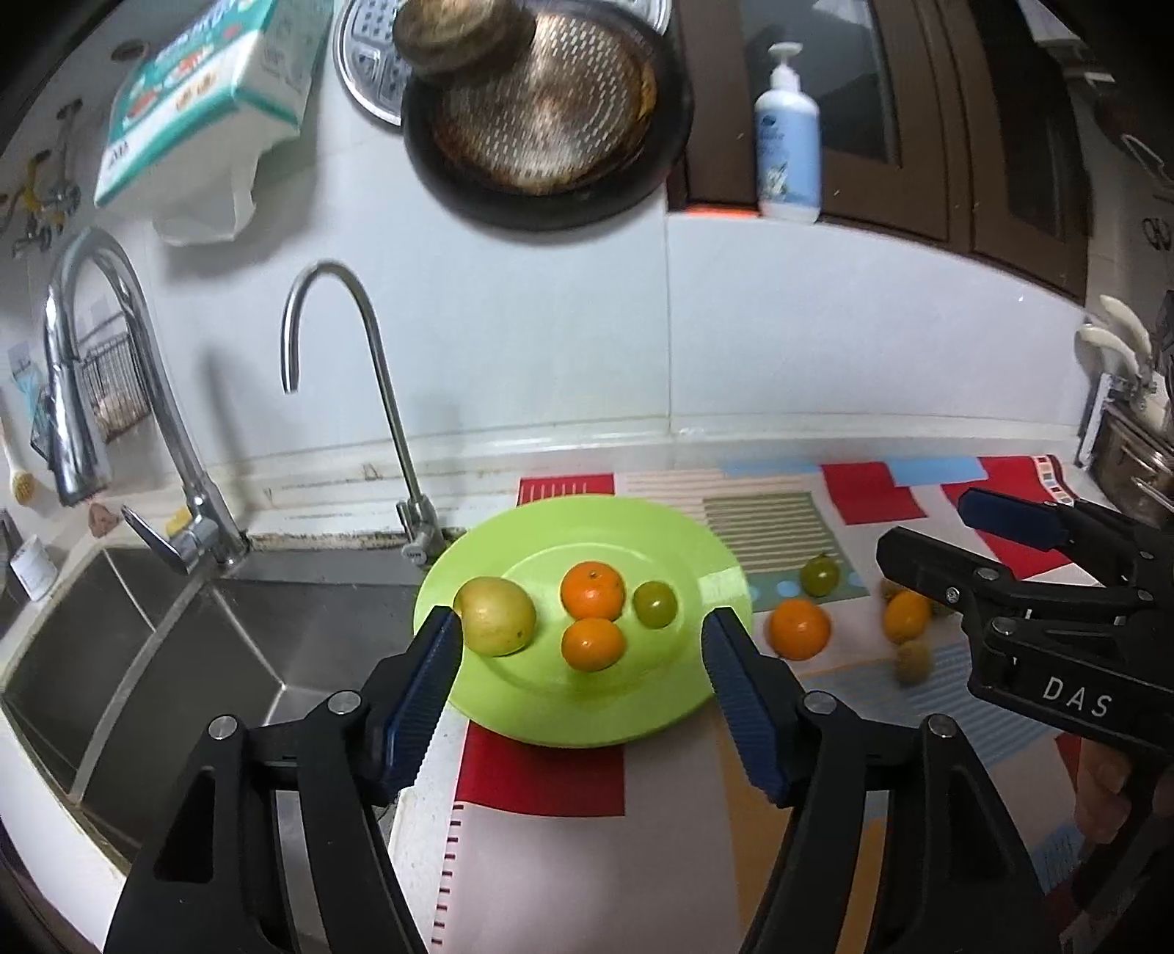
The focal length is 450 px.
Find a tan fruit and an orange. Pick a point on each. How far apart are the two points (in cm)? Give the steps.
Tan fruit: pixel (499, 621), depth: about 24.0 cm
Orange: pixel (800, 627), depth: about 22.9 cm
Gap in the image plane: about 17.1 cm
Depth gap = 24.0 - 22.9 = 1.1 cm
Straight-line distance = sqrt(gap in the image plane^2 + depth gap^2) = sqrt(17.1^2 + 1.1^2) = 17.1 cm
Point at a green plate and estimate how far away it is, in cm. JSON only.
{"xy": [527, 697], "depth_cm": 22.9}
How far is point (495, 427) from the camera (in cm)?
41.9
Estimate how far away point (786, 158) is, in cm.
27.5
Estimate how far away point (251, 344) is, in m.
0.362
